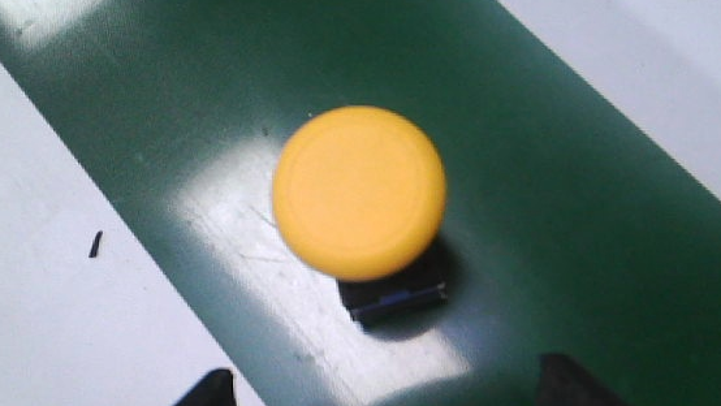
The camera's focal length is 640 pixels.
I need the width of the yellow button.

3.6 centimeters

